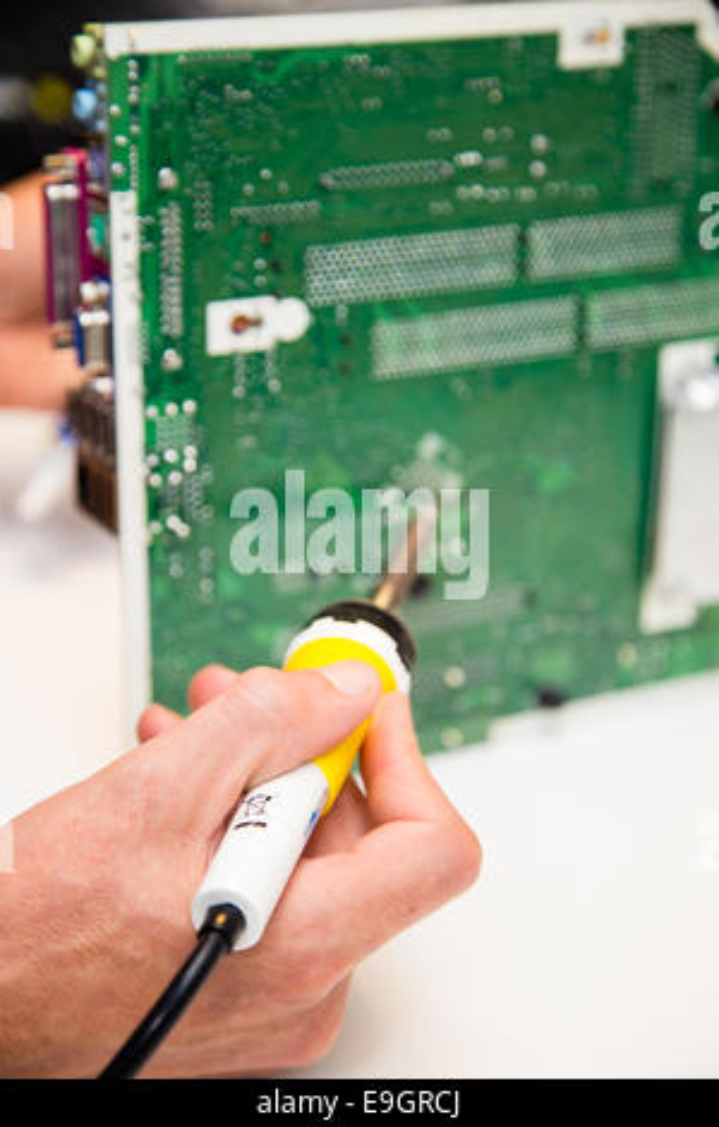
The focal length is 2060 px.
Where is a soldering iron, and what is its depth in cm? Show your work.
Pixel: (281, 802)
Edge pixels: (133, 1075), (420, 533)
Size in the image = sqrt((420 - 133)^2 + (1075 - 533)^2) = 613 px
Physical size ≈ 17.0 cm
Depth = focal length * physical size / size in the image = 2060 * 17.0 / 613 = 57.1 cm
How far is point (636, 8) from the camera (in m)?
0.745
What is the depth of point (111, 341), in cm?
69.1
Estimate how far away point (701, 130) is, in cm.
78.1
